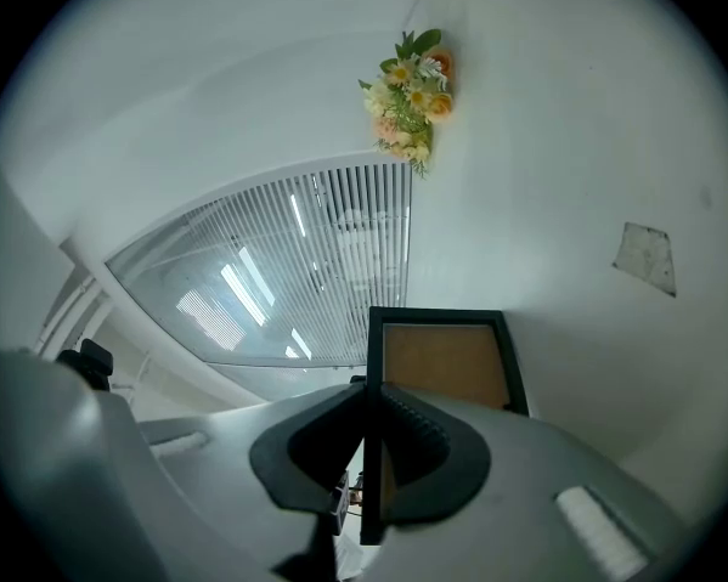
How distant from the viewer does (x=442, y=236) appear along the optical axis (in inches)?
10.12

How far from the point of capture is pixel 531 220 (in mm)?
88

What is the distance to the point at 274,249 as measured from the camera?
57.3 centimetres

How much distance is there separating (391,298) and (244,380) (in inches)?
68.42

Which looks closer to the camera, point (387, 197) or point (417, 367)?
point (417, 367)

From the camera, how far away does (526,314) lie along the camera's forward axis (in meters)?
0.102

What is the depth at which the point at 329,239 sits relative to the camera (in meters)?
0.553

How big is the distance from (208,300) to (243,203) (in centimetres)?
56.5

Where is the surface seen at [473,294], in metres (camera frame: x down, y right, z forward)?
(0.004, 0.120, 0.182)

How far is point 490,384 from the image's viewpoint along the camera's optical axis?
0.331 feet

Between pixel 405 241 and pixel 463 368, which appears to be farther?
pixel 405 241

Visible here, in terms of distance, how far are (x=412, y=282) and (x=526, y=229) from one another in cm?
46.7

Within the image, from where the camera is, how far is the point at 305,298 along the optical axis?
72.6cm

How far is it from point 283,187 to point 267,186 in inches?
1.87

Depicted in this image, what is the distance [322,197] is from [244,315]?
686 mm

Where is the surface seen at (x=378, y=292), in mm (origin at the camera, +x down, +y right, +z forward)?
(5, 56, 704)

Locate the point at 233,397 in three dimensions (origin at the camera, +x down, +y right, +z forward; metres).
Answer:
(1.436, -1.768, 1.990)

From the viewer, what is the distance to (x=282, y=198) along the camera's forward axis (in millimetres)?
464

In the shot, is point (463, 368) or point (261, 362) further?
point (261, 362)

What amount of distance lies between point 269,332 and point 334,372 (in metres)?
0.576

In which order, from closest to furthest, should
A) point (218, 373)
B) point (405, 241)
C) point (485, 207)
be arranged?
point (485, 207), point (405, 241), point (218, 373)

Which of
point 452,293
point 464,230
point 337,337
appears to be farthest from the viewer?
point 337,337

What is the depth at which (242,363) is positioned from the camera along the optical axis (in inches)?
47.79
